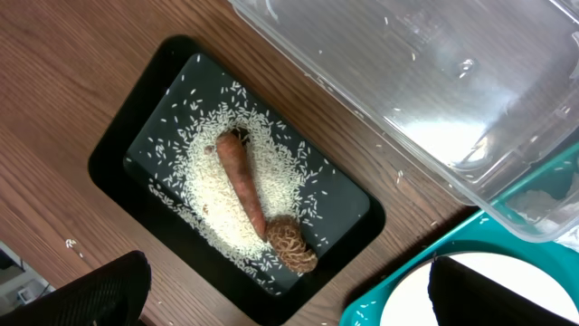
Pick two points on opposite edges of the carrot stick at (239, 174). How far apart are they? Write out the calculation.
Physical size: about 12.1 cm
Endpoints: (224, 134), (265, 239)
Size in pixels = sqrt((265 - 224)^2 + (239 - 134)^2) = 113 px
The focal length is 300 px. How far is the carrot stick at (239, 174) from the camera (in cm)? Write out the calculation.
Depth = focal length * physical size / size in pixels = 300 * 12.1 / 113 = 32.1 cm
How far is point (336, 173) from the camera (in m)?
0.31
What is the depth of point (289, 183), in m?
0.32
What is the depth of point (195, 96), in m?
0.31
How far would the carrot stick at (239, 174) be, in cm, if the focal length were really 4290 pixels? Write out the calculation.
Depth = focal length * physical size / size in pixels = 4290 * 12.1 / 113 = 459.4 cm
